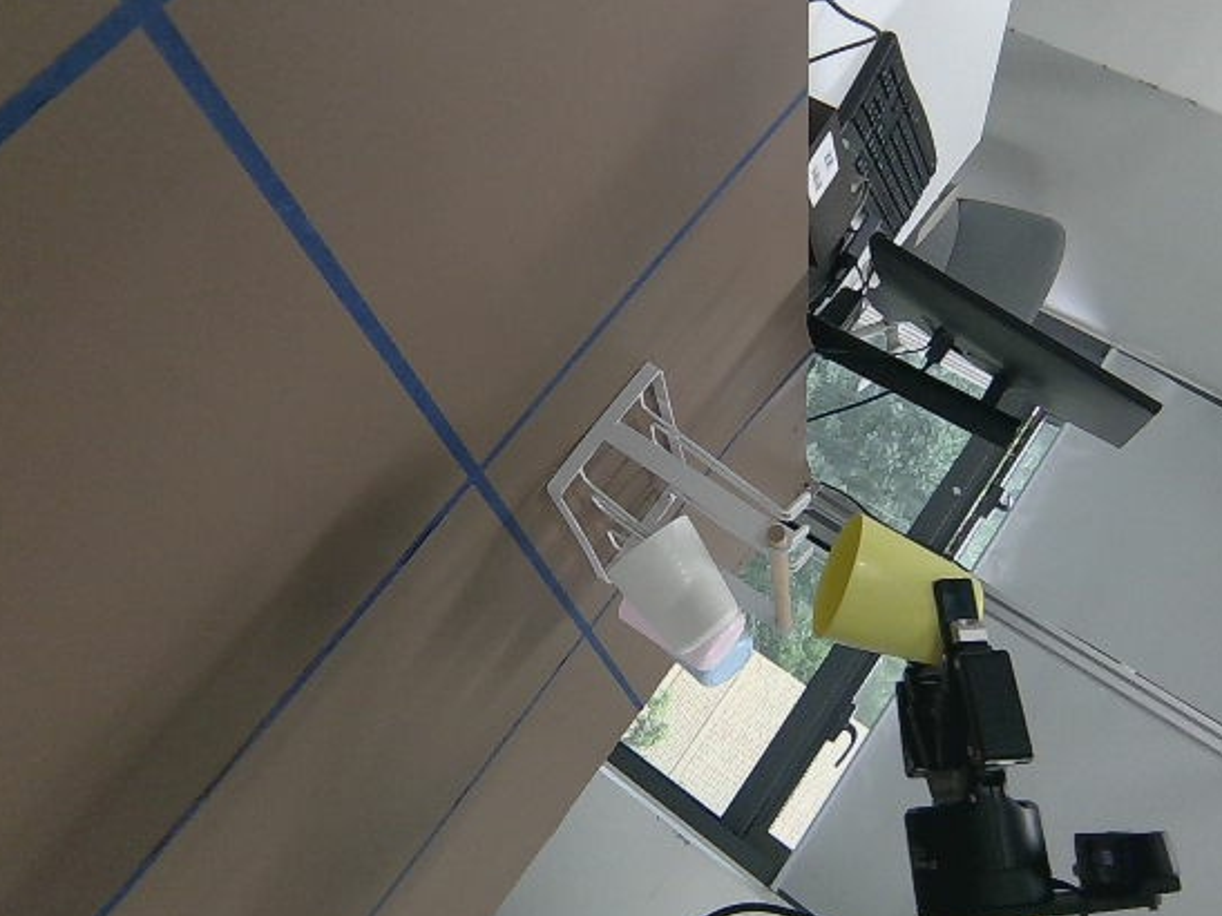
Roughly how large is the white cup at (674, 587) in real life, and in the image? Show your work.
True span ≈ 8.7 cm
Opposite edges: (644, 539), (709, 640)
Span in pixels = √((709 - 644)² + (640 - 539)²) = 120 px
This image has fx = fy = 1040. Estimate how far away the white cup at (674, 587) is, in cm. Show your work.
Distance from the camera = focal length · true span / span in pixels = 1040 · 8.7 / 120 = 75.4 cm
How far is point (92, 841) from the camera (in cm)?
54.5
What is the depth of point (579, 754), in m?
1.241
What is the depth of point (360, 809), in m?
0.808
